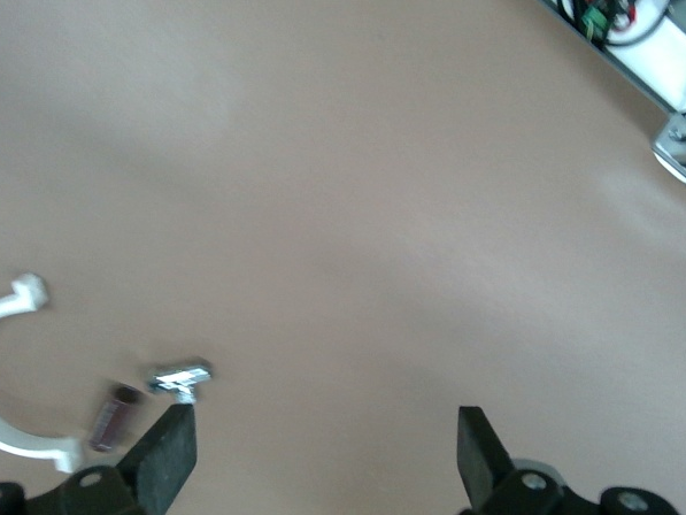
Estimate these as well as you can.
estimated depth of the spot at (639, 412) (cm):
52.9
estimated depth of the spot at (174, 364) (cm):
46.2
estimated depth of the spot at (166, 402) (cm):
46.8
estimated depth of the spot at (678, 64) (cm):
45.8
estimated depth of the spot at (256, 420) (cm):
48.2
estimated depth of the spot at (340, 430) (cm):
49.3
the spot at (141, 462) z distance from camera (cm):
11.5
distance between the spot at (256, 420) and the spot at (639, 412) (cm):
45.8
